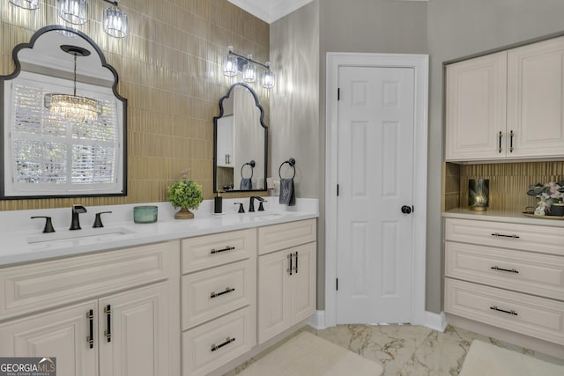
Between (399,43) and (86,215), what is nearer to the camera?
(86,215)

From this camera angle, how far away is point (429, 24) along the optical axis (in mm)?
2514

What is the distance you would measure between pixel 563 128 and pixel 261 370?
2580mm

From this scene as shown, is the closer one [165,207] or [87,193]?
[87,193]

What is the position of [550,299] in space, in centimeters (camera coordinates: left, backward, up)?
(-183, -210, -76)

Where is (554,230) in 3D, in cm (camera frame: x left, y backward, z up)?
(-184, -207, -29)

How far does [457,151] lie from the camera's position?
2.49 metres

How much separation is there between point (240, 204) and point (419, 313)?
1749 millimetres

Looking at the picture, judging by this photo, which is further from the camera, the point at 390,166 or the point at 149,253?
the point at 390,166

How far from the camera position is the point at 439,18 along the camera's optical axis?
2473 millimetres

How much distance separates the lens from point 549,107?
6.98ft

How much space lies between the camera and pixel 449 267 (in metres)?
2.50

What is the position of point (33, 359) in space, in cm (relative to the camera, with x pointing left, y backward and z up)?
(96, -119, -67)

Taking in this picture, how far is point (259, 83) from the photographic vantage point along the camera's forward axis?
2861 millimetres

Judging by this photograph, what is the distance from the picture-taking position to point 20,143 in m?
1.60

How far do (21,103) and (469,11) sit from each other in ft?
9.95

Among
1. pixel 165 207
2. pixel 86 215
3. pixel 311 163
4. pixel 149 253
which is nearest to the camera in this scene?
pixel 149 253

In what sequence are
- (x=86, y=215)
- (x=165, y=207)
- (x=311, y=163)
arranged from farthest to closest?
(x=311, y=163)
(x=165, y=207)
(x=86, y=215)

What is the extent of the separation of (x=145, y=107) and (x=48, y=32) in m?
0.62

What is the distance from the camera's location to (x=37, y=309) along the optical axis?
3.90ft

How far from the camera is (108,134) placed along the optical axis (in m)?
1.91

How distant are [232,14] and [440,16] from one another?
1.71 metres

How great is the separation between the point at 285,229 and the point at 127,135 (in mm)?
1234
